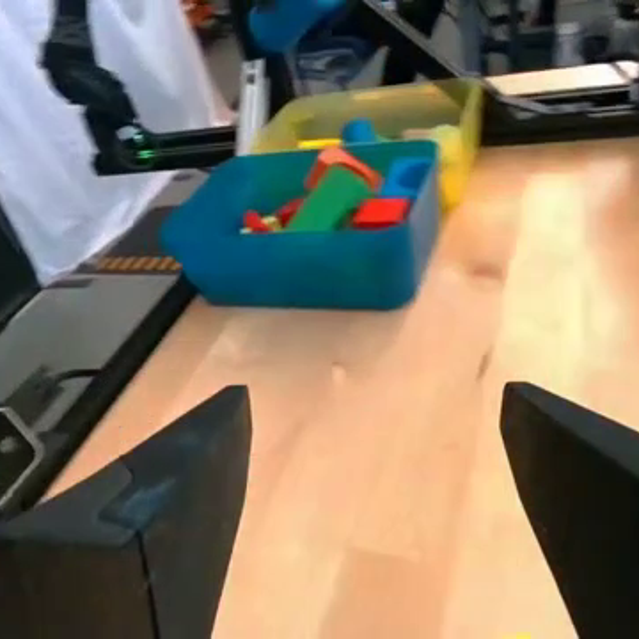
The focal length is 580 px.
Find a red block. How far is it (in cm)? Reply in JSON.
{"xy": [382, 212], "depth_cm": 36.5}
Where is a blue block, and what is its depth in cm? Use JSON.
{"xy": [410, 169], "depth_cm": 40.8}
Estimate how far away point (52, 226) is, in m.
2.43
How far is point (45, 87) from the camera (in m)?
2.32
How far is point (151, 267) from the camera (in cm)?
235.3
